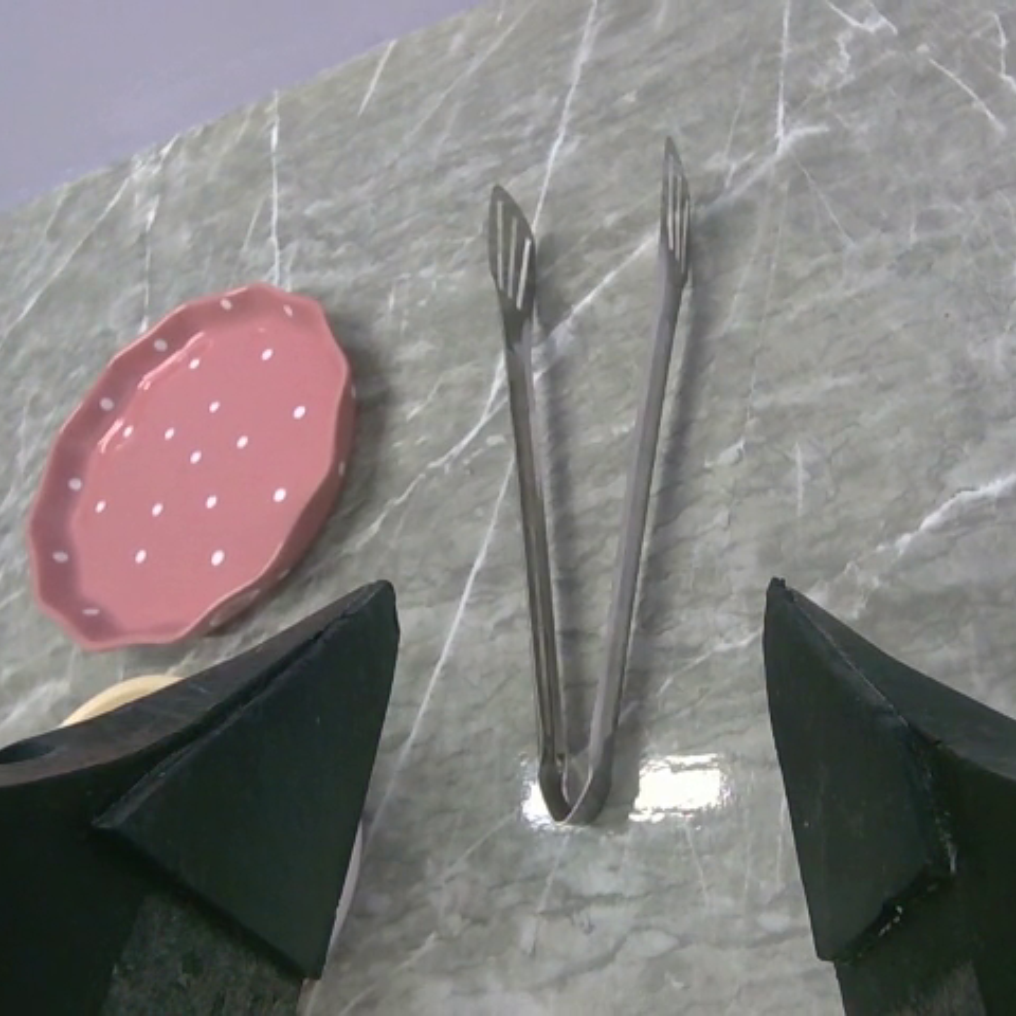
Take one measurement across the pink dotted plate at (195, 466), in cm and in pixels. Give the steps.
Real size ≈ 19.1 cm
Edge pixels: (73, 636), (319, 307)
Size in the image = sqrt((319 - 73)^2 + (636 - 307)^2) = 411 px
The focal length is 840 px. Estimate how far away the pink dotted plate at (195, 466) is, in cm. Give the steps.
Depth = focal length * real size / size in the image = 840 * 19.1 / 411 = 39.0 cm
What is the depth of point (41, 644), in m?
0.419
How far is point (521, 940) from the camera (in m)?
0.275
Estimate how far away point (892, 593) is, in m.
0.277
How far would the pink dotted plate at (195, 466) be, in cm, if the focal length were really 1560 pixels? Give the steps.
Depth = focal length * real size / size in the image = 1560 * 19.1 / 411 = 72.5 cm
